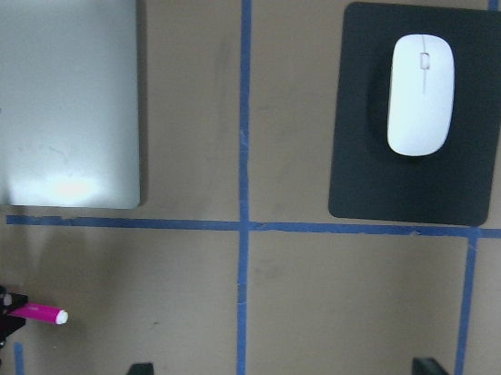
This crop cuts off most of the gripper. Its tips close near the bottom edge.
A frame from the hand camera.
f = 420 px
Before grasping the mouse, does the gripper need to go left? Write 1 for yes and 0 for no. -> 0
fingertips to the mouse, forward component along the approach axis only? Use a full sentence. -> Moving straight along its axis, the tool tip reaches the level of the mouse after 24.3 cm.
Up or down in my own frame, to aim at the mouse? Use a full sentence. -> To point right at the mouse, the image-frame shift for the gripper is up.
